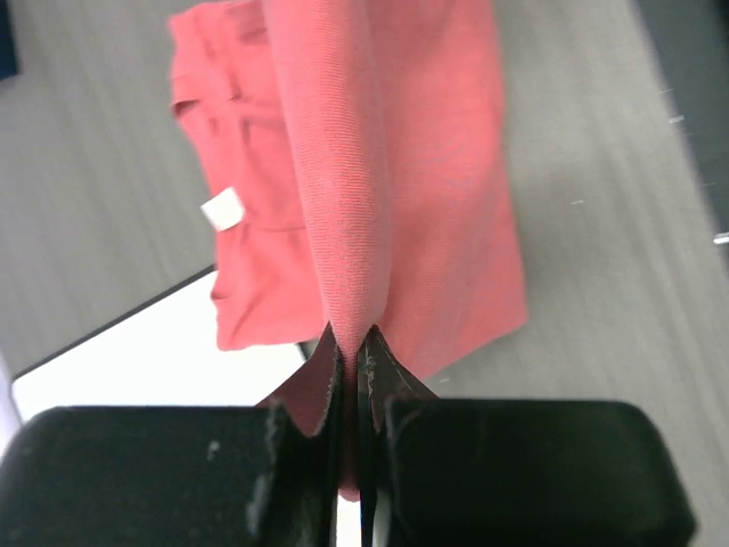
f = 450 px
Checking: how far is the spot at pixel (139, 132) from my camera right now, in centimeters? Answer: That's 38.9 centimeters.
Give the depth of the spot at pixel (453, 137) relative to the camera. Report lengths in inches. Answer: Estimated at 10.6 inches.
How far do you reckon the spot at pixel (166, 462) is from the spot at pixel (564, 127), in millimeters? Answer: Around 278 millimeters, point to point.
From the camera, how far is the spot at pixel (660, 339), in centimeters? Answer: Roughly 25.4 centimeters.
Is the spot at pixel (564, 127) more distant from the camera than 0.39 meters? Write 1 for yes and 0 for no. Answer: 0
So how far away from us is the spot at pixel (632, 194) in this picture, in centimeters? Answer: The depth is 24.8 centimeters.
